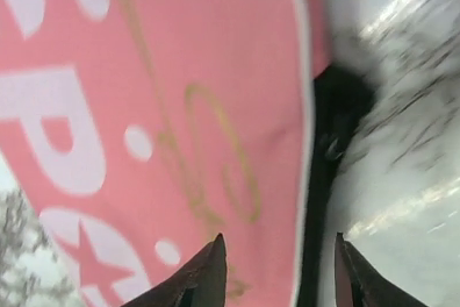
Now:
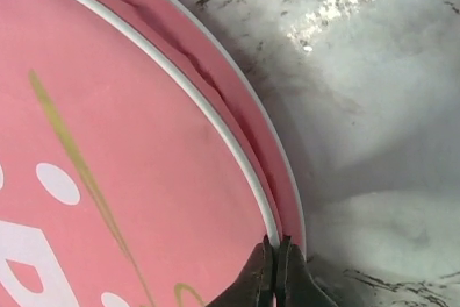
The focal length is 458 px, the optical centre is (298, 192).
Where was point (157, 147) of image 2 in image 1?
out of view
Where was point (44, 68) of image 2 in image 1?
out of view
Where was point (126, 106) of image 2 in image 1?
out of view
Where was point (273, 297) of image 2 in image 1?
on the gripper
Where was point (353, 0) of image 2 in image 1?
out of view
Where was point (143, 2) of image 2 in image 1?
out of view
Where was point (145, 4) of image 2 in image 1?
out of view
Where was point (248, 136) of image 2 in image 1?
out of view
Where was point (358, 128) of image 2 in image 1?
out of view
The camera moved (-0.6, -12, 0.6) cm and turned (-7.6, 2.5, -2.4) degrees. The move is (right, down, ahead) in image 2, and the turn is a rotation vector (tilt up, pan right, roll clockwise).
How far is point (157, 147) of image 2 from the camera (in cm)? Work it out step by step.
In image 1: out of view, so can't triangulate
Depth ≈ 15.2 cm
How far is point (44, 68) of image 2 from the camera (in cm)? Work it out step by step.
In image 1: out of view, so can't triangulate
Depth ≈ 15.0 cm
